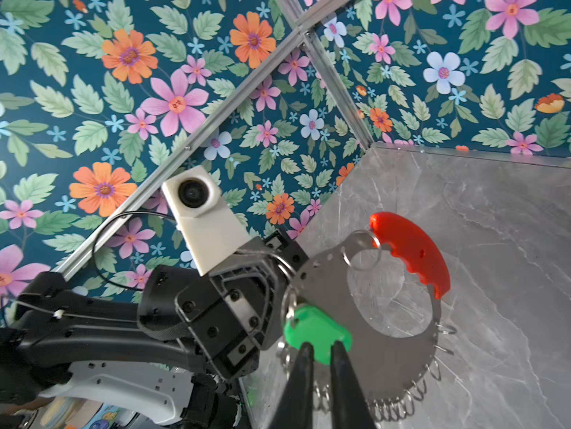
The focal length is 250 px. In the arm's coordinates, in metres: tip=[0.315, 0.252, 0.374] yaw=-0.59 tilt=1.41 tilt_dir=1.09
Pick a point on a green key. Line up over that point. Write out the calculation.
Green key: at (311, 326)
Where the gripper would land: below the picture
Gap right in the picture ≈ -0.023 m
Gap up in the picture ≈ 0.031 m
Picture right, in the arm's axes = (cos(yaw), sin(yaw)) = (cos(-0.59), sin(-0.59)) = (0.831, -0.556)
Picture up, in the arm's axes = (-sin(yaw), cos(yaw)) = (0.556, 0.831)
Move = gap right × picture right + gap up × picture up = -0.023 × (0.831, -0.556) + 0.031 × (0.556, 0.831) = (-0.002, 0.039) m
New position = tip + move = (0.315, 0.252) + (-0.002, 0.039) = (0.313, 0.291) m
Distance to move = √((-0.002)² + 0.039²) = 0.039 m
Lined up before the move (within 0.02 m)? 0.039 ≥ 0.02, so no
